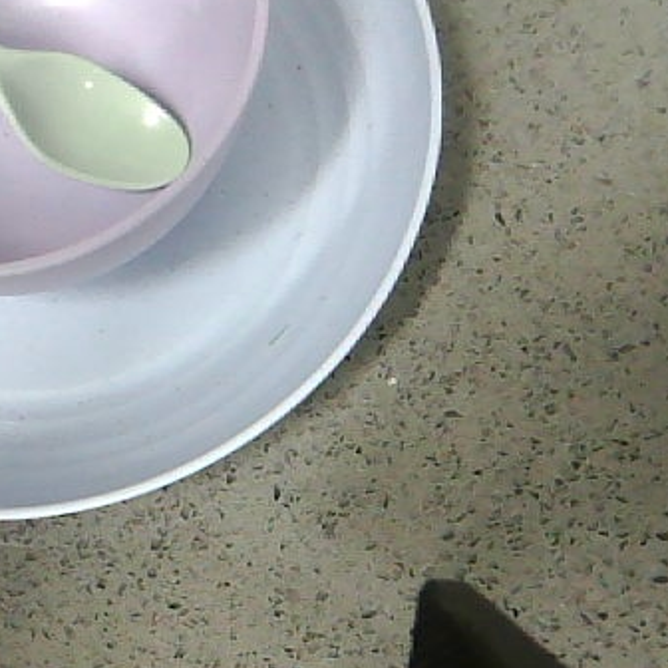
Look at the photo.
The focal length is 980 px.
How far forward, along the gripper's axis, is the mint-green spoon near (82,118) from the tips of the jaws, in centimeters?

17.8 cm

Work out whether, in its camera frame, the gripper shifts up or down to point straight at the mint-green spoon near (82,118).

up

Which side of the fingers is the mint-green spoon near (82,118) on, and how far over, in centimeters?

left: 3.1 cm

